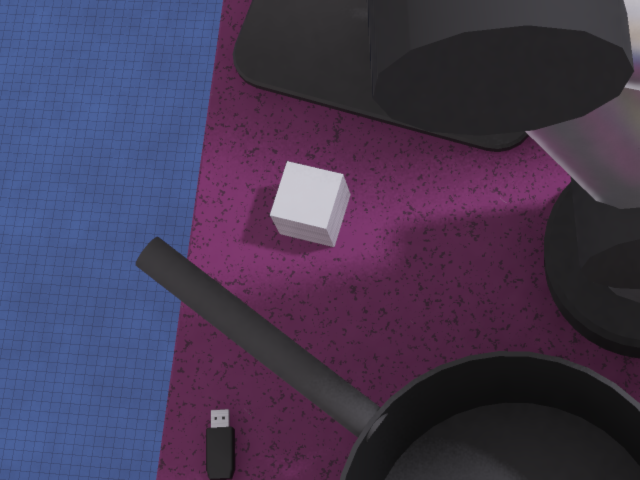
Q1. Between the block @ [310, 204] and the USB stick @ [220, 446], what's the distance?
[A] 0.169 metres [B] 0.250 metres
A1. [A]

Q2. What's the camera depth reading for point [564, 66]?
[A] 2.565 metres [B] 0.587 metres [C] 1.227 metres [D] 0.281 metres
A2. [B]

Q3. between point [135, 333] and the USB stick @ [220, 446] which is further from camera
[A] point [135, 333] [B] the USB stick @ [220, 446]
A3. [A]

Q4. Tell me the distance from the camera to the block @ [310, 204].
[A] 4.768 metres [B] 2.198 metres [C] 1.013 metres [D] 0.467 metres
A4. [C]

Q5. Quick check: how far is point [564, 66] from point [251, 191]?
[A] 0.821 metres [B] 1.350 metres [C] 0.499 metres
A5. [C]

Q6. Is point [522, 3] more remote from the camera than point [317, 200]?
[A] Yes [B] No
A6. [B]

Q7. the depth at point [322, 342]?
[A] 1.023 metres [B] 0.633 metres
A7. [A]

